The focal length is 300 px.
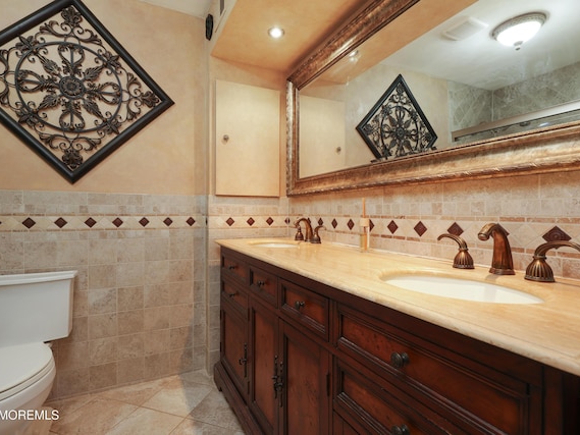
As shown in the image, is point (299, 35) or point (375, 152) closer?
point (375, 152)

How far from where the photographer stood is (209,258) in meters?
2.12

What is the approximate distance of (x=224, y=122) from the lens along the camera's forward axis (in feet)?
6.99

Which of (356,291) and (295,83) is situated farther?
(295,83)

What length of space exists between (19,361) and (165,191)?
3.91ft

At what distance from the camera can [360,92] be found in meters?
1.65

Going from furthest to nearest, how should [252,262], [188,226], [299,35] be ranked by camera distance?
[188,226] > [299,35] > [252,262]

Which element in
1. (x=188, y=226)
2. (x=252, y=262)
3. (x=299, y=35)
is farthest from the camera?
(x=188, y=226)

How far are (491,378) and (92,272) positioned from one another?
7.02ft

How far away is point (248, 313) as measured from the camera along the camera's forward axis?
1.53 metres

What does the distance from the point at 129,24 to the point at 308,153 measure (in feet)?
4.84

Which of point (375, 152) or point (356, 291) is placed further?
point (375, 152)

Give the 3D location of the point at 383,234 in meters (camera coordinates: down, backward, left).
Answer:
(0.09, -1.53, -0.47)

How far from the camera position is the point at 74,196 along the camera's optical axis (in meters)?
1.87

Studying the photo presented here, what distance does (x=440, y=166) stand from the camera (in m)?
1.22

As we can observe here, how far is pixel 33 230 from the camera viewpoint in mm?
1775

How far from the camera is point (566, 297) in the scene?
707 mm

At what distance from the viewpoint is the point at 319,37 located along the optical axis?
6.14ft

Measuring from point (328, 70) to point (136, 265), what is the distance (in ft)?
5.85

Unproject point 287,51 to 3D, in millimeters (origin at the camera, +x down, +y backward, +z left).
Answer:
(-1118, -2041, 16)

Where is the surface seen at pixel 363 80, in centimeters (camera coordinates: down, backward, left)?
(-73, -162, -39)

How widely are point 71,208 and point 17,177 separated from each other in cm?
32

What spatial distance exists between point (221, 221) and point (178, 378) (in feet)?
3.77
